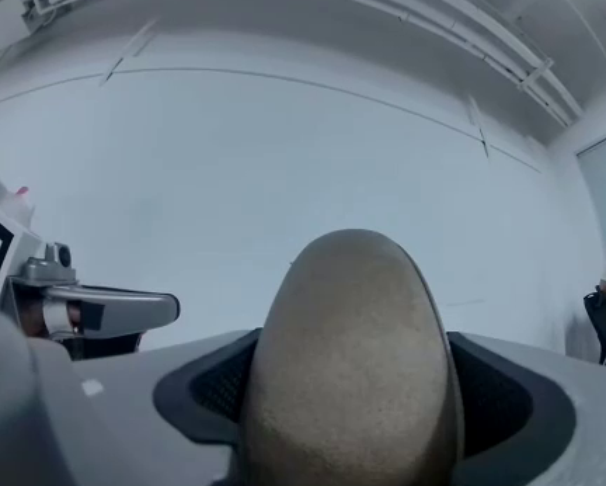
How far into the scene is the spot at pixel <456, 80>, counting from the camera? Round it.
114cm

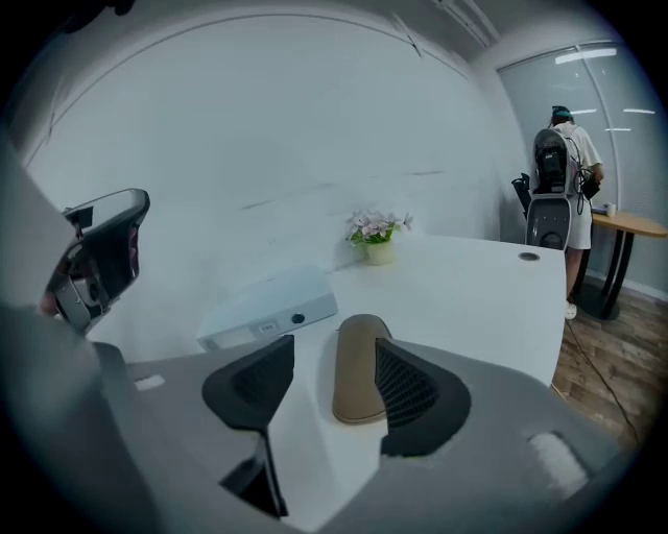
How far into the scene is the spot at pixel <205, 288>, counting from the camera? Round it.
44cm

